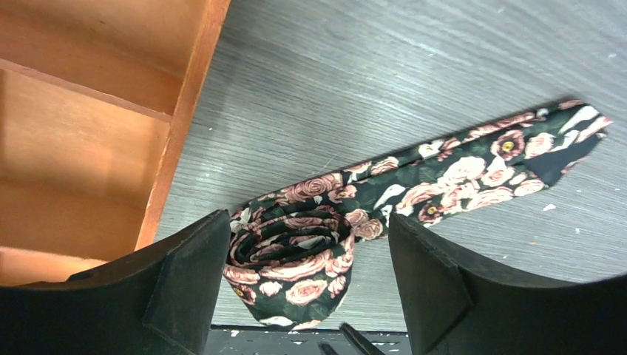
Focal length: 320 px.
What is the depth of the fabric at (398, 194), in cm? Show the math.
Physical size ≈ 23.4 cm
Opposite edges: (235, 291), (547, 107)
Size in pixels = √((547 − 235)² + (291 − 107)²) = 362 px
Depth = focal length × physical size / size in pixels = 320 × 23.4 / 362 = 20.7 cm
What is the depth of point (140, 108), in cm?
11.2
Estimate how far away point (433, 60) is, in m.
0.18
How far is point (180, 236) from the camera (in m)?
0.11
